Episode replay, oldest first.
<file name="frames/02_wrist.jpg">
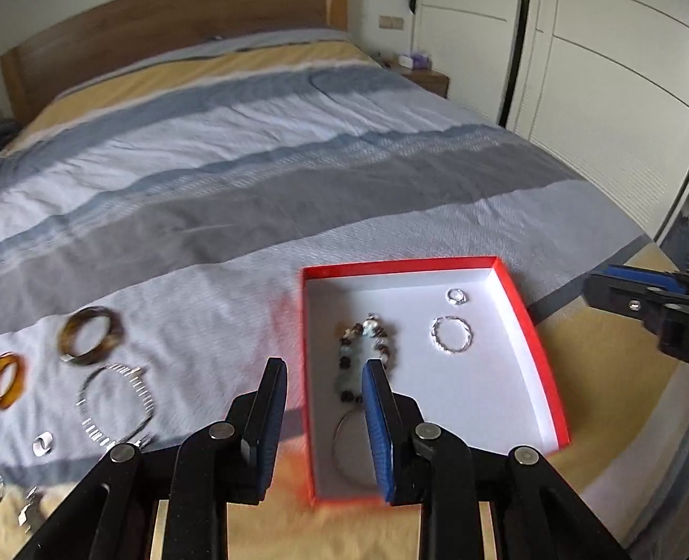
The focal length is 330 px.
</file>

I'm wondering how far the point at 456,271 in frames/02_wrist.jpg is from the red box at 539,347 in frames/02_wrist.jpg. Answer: 0.118 meters
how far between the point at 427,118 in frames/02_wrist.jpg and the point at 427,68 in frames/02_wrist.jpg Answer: 1.265 meters
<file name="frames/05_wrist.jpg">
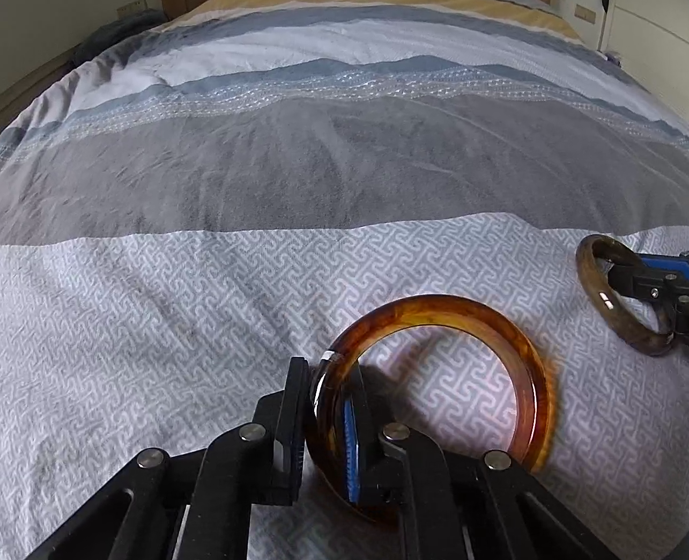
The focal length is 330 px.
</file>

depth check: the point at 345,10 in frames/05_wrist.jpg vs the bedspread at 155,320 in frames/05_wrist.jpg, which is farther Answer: The point at 345,10 in frames/05_wrist.jpg
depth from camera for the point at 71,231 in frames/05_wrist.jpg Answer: 0.145 meters
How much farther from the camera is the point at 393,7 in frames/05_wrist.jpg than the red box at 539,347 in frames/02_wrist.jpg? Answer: 0.413 meters
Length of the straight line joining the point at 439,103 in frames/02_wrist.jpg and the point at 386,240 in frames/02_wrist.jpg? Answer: 0.656 meters
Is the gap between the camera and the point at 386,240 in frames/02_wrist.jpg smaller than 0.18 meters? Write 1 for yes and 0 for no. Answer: 0
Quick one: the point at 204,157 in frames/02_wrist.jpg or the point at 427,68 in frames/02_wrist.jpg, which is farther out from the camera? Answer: The point at 427,68 in frames/02_wrist.jpg
